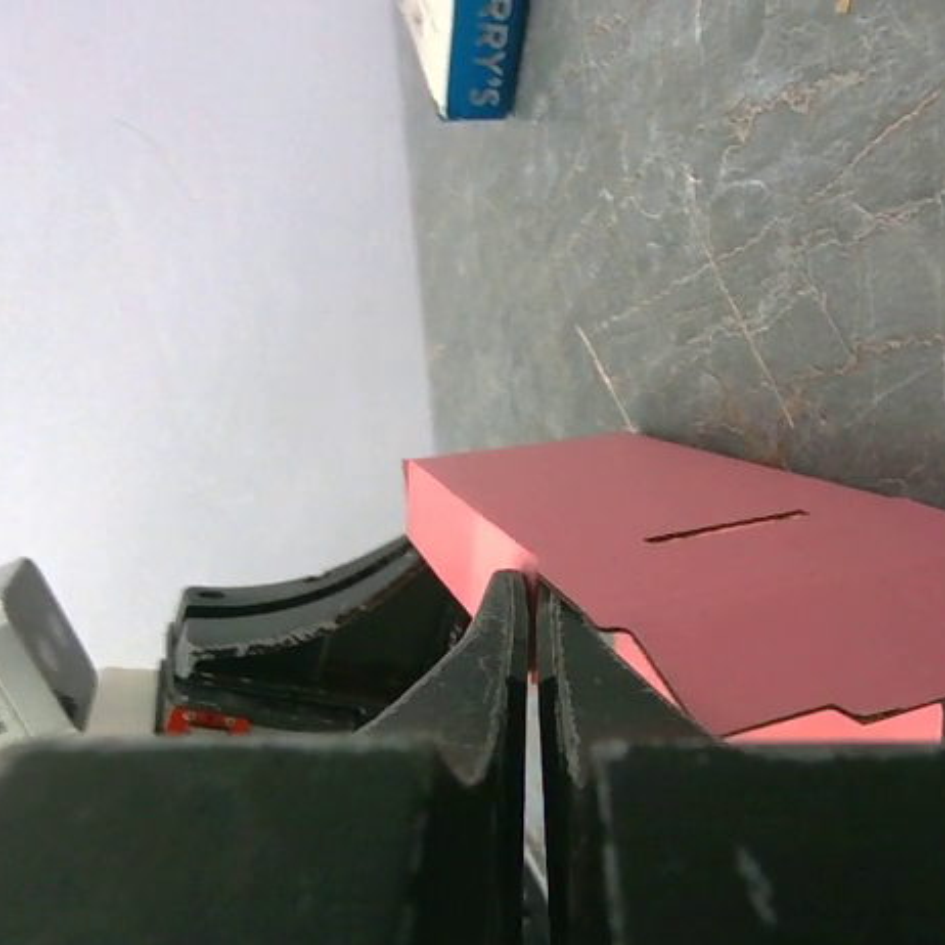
The box at pixel column 469, row 39: how far in front of the fingers, along the direction the hand points? Measure in mm. Roughly is fine. Tell me briefly.
Approx. 270 millimeters.
The gripper must shift which way to line up with the box at pixel column 469, row 39, left or right? Tell me briefly.
That's left.
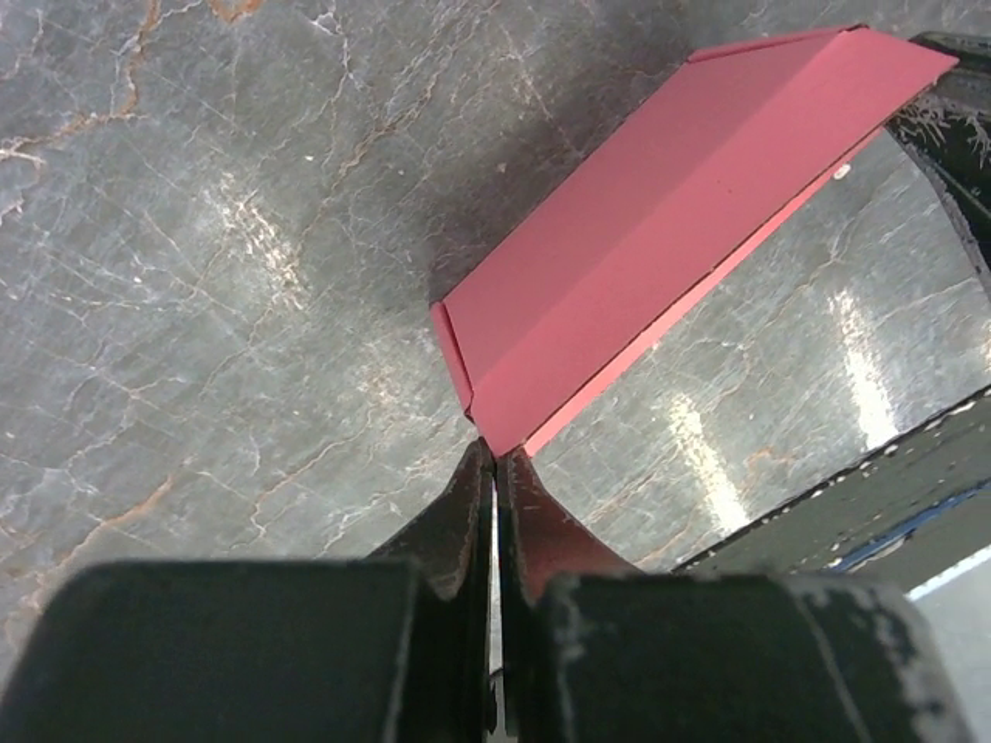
The paper box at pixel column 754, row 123: how far in front of the fingers, along the direction the hand points? Measure in mm. Roughly is fine. Tell me briefly.
Approx. 54 millimeters.
The gripper must shift which way to line up with the paper box, left or right? Tell me briefly.
That's right.
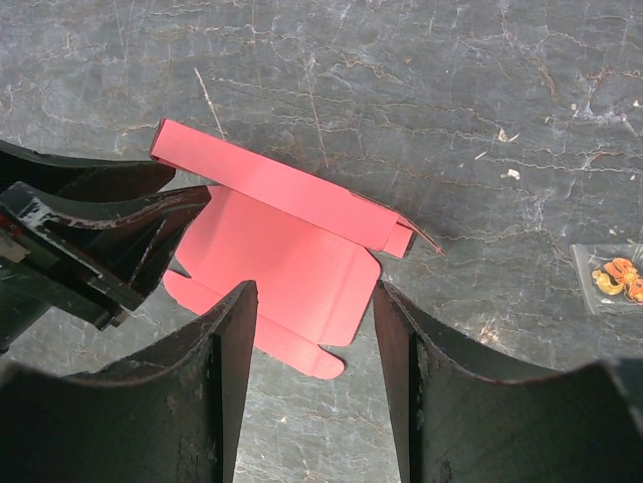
The small plastic packet: how far in front of the fingers, along the direction the hand points? Measure in mm. Roughly is fine. Tell me briefly.
Approx. 47 millimeters.
The gripper must shift which way to line up with the small plastic packet, left or right? Tell me briefly.
That's right.
